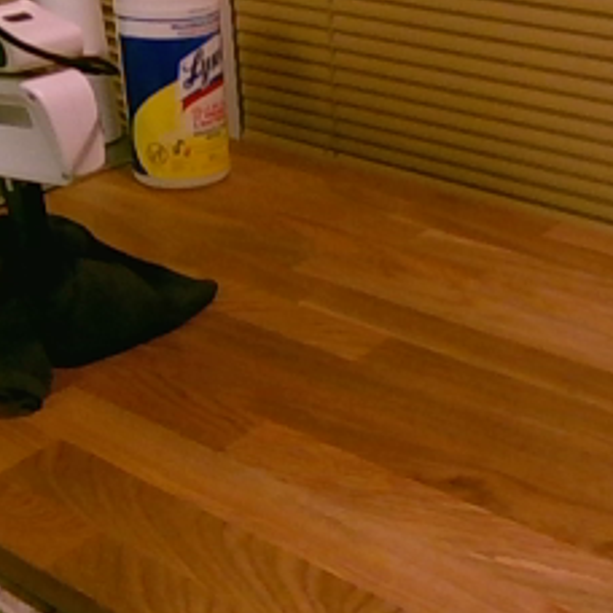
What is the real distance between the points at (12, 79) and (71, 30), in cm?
5.4
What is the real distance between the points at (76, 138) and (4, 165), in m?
0.068
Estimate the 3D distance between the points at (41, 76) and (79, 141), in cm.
4.7
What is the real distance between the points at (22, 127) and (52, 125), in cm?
3.3
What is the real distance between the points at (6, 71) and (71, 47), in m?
0.046
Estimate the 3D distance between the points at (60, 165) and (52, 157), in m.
0.008
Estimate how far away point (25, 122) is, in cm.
72.3
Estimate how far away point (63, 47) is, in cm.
71.1
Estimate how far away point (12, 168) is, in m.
0.750
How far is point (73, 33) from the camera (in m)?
0.721
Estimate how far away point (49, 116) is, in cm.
70.4
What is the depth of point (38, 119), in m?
0.713
